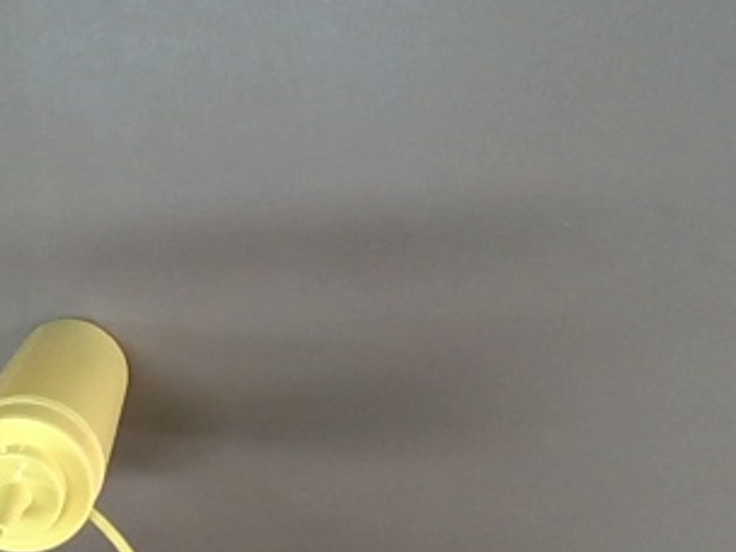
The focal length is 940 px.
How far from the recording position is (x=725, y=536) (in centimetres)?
59.2

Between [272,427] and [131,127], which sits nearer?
[131,127]

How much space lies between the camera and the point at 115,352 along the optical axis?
0.50 m

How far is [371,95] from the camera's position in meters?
0.51

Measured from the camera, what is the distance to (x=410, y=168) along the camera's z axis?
1.702ft

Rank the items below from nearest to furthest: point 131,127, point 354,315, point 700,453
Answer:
1. point 131,127
2. point 354,315
3. point 700,453

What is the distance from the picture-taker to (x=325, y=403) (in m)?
0.54

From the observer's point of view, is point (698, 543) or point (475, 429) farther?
point (698, 543)

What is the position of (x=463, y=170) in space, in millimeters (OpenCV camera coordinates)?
(49, -55, 523)

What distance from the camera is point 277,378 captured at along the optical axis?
0.53 m

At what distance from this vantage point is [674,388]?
22.30 inches

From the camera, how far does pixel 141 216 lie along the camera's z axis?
0.50 m

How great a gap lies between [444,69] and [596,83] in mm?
81

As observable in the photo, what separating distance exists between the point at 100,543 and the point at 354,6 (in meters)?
0.34

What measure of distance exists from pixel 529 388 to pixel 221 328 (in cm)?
18.1

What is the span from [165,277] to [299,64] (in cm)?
13.3

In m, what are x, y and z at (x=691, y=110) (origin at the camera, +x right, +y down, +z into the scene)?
(0.168, -0.086, 0.533)

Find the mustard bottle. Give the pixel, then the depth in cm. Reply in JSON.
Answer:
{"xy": [42, 444], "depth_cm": 35.8}
